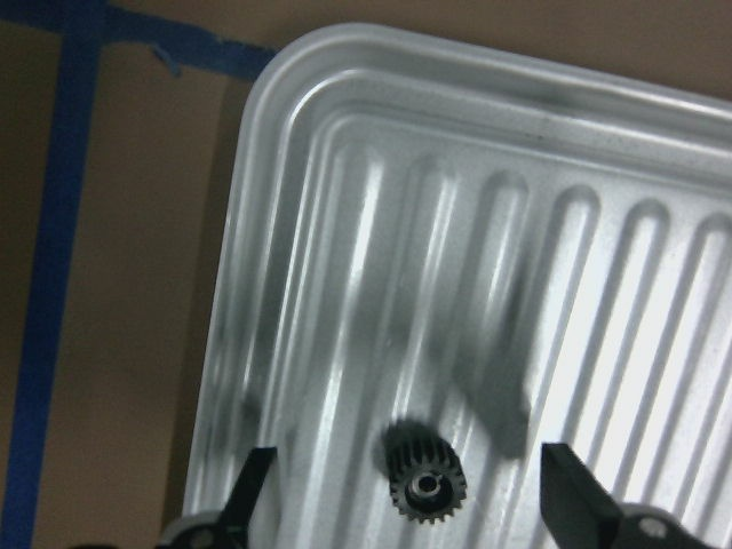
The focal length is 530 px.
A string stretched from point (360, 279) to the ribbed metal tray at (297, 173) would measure 34 mm.
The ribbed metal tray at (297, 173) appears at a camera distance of 142 mm.
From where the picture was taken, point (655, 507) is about 162 mm away.
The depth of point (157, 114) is 140 mm.
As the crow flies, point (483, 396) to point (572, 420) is 28 mm.
